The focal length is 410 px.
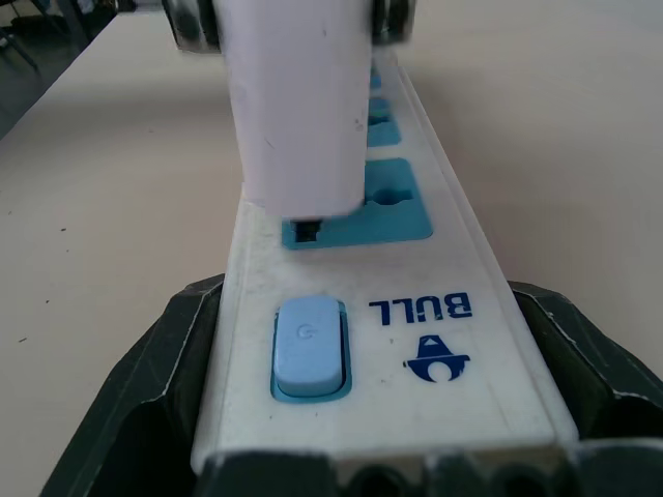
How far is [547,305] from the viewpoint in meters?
0.074

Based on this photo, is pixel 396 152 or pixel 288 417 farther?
pixel 396 152

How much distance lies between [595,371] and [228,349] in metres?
0.059

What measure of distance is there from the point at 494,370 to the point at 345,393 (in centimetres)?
2.4

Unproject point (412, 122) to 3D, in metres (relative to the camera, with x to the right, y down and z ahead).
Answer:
(0.027, -0.039, 0.125)

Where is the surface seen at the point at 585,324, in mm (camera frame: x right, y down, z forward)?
(45, 13, 70)

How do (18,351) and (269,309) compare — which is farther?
(18,351)

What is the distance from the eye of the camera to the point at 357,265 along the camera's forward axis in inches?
3.20

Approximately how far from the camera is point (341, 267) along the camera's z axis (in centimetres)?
8.2

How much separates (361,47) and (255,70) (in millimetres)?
17

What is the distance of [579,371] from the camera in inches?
2.51

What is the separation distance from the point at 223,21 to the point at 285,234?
1.69 inches

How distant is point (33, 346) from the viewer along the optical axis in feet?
0.446

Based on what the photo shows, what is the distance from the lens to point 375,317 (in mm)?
73

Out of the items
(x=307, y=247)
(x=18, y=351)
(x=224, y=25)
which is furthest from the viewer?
(x=18, y=351)

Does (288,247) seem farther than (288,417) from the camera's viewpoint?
Yes

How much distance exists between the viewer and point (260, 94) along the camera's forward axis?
64mm

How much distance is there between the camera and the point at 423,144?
11.5 cm

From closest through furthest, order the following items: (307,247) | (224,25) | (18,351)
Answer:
(224,25) → (307,247) → (18,351)

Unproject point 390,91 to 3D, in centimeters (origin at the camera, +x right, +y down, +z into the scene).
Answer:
(2.3, -5.6, 14.4)

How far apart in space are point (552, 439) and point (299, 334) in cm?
4.1

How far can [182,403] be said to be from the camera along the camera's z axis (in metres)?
0.061
